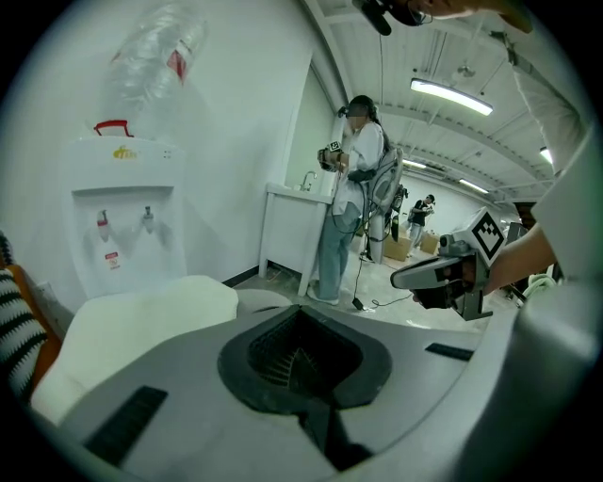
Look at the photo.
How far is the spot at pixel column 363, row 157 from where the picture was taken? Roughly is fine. Roughly 72 cm.
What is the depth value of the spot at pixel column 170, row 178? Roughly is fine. Estimated at 27 cm.
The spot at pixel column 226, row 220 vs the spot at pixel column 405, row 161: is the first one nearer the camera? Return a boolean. true
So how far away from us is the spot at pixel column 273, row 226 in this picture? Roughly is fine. Depth: 113 cm.
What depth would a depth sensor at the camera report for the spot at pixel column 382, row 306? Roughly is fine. The depth is 116 cm.
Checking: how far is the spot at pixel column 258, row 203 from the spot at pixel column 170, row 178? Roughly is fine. Looks like 80 cm.
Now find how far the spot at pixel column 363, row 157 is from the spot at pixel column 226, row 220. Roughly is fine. About 91 cm, straight-line.
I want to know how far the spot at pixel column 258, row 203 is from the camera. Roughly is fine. 105 cm, roughly.
